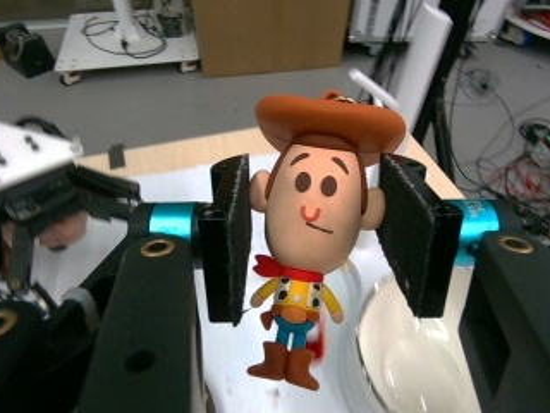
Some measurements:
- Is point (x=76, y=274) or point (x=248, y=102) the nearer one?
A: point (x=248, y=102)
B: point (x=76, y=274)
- B
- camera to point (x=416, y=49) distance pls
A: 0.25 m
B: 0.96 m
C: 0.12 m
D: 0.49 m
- A
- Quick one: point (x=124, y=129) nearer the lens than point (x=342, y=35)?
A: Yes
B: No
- A
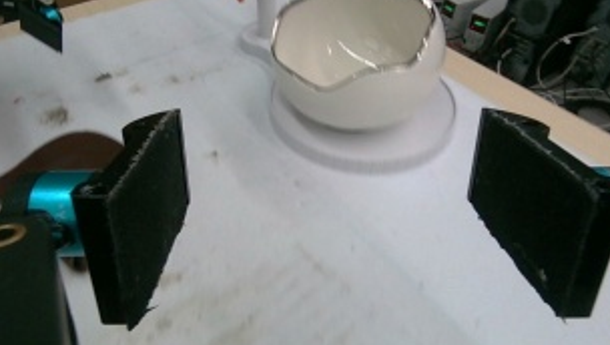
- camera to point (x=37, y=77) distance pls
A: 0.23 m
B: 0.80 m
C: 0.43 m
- C
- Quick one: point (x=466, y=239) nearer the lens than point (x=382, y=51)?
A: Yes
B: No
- A
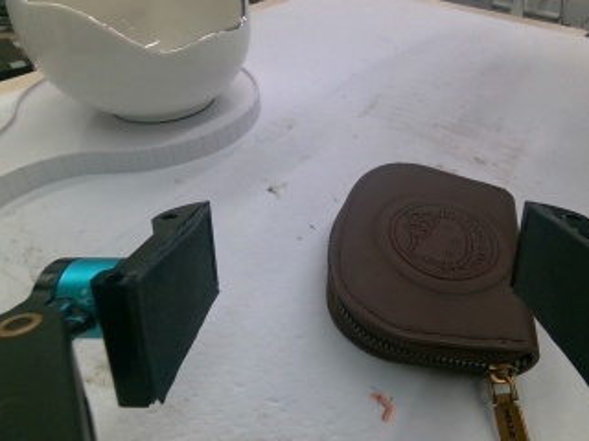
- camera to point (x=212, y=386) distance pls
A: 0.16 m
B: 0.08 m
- A
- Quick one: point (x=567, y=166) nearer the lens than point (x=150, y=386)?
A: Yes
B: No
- B
